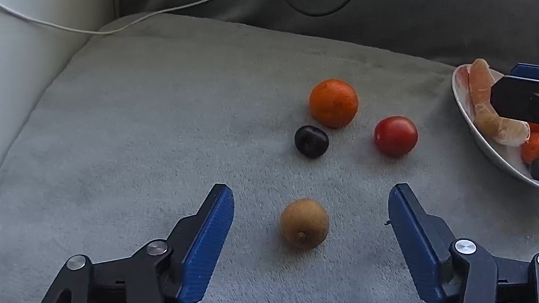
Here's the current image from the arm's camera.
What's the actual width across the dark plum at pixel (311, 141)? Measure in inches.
0.9 inches
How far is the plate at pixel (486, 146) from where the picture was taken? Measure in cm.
20.3 centimeters
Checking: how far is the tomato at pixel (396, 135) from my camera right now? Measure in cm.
20.7 centimeters
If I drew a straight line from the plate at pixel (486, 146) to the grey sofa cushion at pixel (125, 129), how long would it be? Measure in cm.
26.9 centimeters
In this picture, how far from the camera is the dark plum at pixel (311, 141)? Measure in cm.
19.5 centimeters
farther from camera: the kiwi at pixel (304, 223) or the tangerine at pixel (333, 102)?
the tangerine
